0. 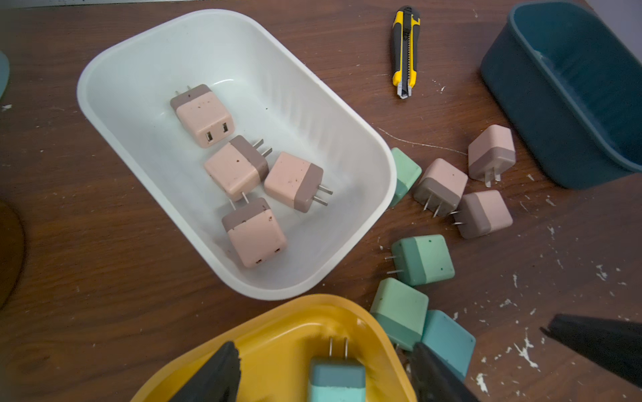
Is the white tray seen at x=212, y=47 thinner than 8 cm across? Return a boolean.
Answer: False
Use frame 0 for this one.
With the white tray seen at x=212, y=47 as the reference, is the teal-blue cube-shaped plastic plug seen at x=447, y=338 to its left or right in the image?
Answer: right
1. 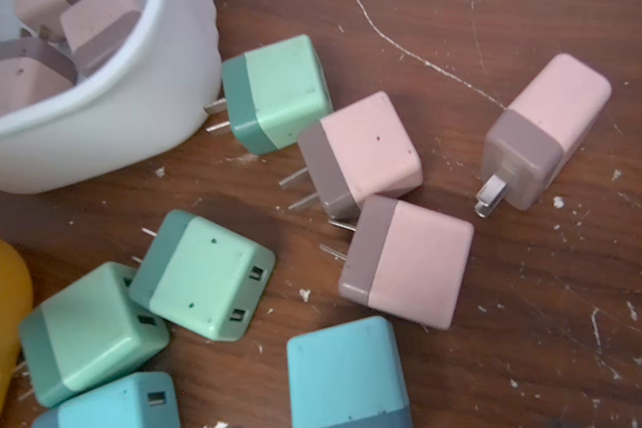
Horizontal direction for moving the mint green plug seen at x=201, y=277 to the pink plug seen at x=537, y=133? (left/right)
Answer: right
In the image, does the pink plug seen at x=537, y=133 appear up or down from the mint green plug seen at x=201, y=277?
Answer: up
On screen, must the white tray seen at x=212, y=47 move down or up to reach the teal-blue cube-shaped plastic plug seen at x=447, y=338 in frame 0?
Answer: down
